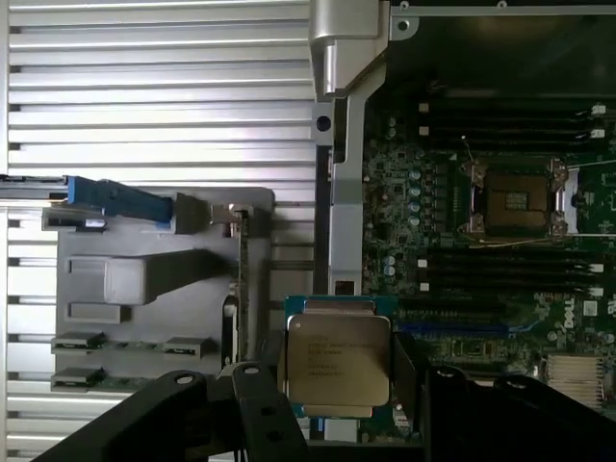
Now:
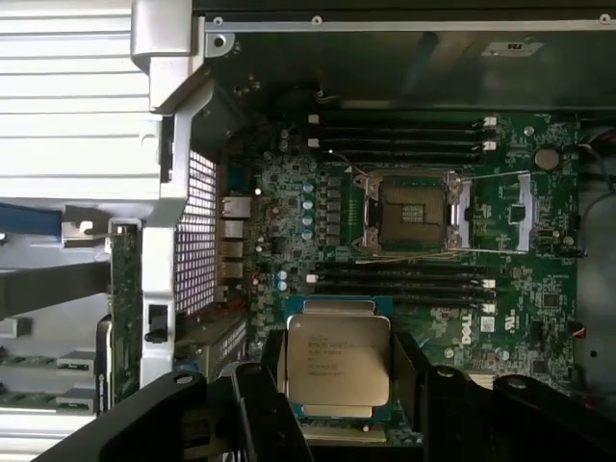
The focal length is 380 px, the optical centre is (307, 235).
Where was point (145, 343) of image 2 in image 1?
hidden
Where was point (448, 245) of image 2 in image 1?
[552, 231]
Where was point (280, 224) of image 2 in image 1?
[386, 211]
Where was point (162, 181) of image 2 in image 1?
[334, 162]
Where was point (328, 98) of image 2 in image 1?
[438, 87]
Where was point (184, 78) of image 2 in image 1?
[370, 60]
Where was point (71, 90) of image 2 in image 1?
[169, 80]
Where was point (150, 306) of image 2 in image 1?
[337, 282]
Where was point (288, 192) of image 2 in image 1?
[393, 180]
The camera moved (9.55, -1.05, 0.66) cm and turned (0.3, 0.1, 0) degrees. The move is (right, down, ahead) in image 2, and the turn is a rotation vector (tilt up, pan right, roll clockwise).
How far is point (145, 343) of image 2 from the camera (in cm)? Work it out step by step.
In image 1: hidden, so can't triangulate
Depth by eye ~ 19.2 cm
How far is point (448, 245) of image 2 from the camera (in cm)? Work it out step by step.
In image 1: (552, 231)
Lens distortion: small
With the camera's turn undone = (552, 231) rotated by (-0.3, -0.1, 0) degrees = (551, 233)
Shift in x = 551 - 448 = 103 px
Pixels from centre = 551 - 307 = 244 px
Depth = (focal length * move right - pixels from centre * move ahead) / shift = (380 * 9.55 - 244 * 0.66) / 103 = (3629 - 161.04) / 103 = 3467.96 / 103 = 33.7 cm
